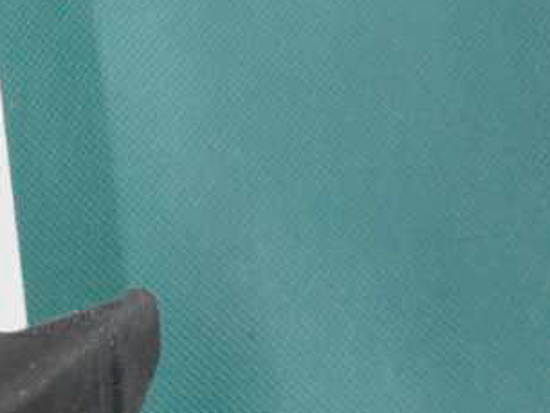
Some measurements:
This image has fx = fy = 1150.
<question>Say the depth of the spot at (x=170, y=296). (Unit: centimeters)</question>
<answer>It's about 24 cm away.</answer>
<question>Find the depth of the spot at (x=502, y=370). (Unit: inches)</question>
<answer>9 in.</answer>
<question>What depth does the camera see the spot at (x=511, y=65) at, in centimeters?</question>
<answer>24 cm from the camera.</answer>
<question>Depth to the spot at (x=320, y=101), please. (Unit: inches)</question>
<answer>I'd say 10 in.</answer>
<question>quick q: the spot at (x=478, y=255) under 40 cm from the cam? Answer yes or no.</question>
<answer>yes</answer>
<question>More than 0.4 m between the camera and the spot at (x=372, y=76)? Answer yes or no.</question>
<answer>no</answer>
